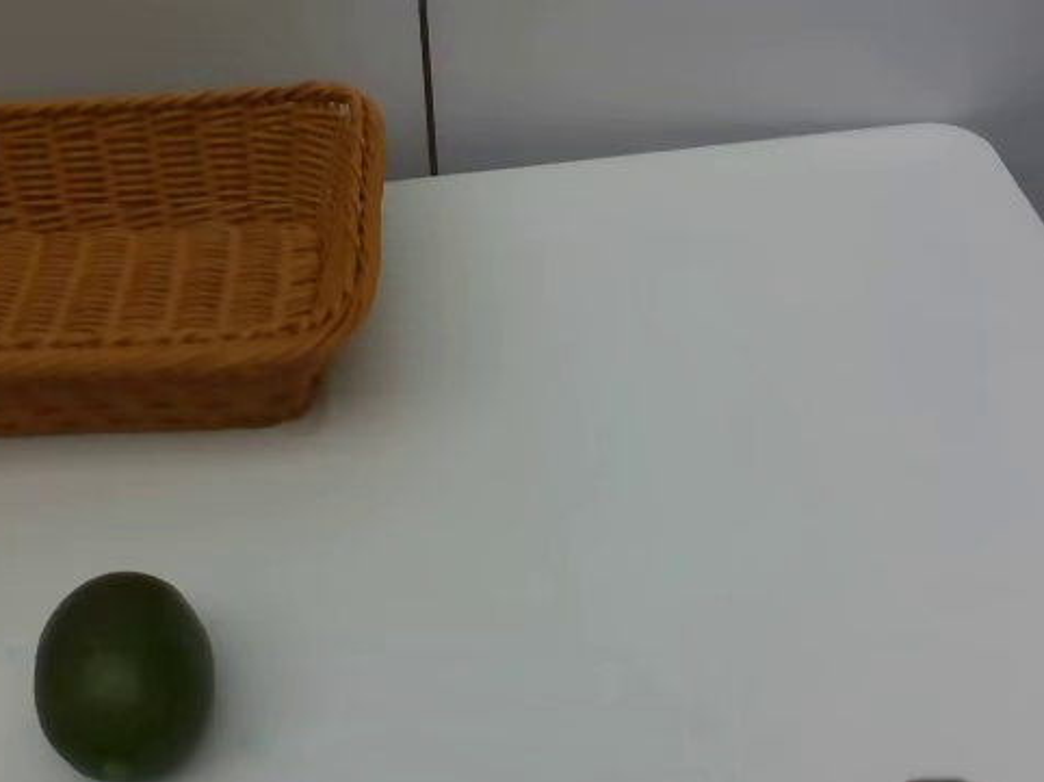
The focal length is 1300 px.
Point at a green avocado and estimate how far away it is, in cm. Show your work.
Pixel: (122, 674)
Opposite edges: (35, 678), (215, 678)
Apparent span = 215 - 35 = 180 px
Actual span ≈ 5.7 cm
Depth = focal length · actual span / apparent span = 1300 · 5.7 / 180 = 41.2 cm
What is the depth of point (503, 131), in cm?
67.4
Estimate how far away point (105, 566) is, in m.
0.506
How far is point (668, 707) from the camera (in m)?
0.437
